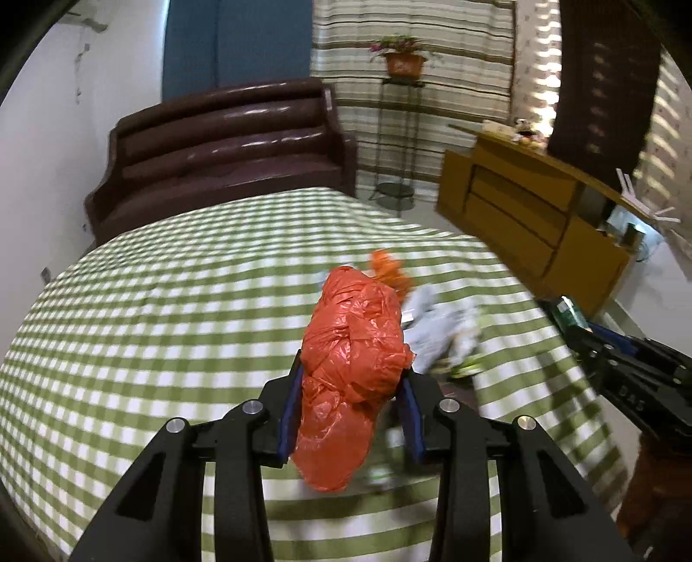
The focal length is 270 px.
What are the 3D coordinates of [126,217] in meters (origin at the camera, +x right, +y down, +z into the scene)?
(-1.321, -0.438, 1.113)

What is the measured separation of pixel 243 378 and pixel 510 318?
0.829 feet

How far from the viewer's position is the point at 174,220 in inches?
17.24

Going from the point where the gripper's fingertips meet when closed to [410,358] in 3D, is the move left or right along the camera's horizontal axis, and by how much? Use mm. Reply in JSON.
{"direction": "right", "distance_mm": 24}

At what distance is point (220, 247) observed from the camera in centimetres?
34.5

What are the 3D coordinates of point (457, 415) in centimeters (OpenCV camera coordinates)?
(3.3, 3.8, 7.0)

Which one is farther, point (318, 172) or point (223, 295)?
point (318, 172)

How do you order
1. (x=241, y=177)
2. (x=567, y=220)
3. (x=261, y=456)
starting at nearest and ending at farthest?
(x=261, y=456) < (x=567, y=220) < (x=241, y=177)

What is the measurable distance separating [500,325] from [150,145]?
7.272ft

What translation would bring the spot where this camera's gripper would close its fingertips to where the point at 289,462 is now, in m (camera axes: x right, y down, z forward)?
(-0.037, 0.073, 0.008)

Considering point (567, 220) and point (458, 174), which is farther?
point (458, 174)

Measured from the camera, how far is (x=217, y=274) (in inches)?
10.94

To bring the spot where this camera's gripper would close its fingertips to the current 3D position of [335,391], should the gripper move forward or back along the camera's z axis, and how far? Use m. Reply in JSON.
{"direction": "back", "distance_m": 0.038}

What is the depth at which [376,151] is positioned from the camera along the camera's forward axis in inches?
72.81

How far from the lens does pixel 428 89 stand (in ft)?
4.803

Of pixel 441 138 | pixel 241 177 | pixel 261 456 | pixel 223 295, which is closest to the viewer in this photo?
pixel 261 456

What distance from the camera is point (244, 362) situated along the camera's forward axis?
196 mm

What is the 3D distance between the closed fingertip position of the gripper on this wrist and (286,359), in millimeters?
87

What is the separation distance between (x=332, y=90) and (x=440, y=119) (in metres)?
0.838

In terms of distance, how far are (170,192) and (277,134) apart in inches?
34.24

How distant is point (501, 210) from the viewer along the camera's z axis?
4.000 feet

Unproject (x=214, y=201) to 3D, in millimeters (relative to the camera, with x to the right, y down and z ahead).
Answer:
(-772, -512, 1319)

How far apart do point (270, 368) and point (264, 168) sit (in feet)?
5.265

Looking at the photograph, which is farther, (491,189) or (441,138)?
(441,138)

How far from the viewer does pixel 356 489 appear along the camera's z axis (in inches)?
5.02

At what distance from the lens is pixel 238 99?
1437 mm

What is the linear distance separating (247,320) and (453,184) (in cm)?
167.0
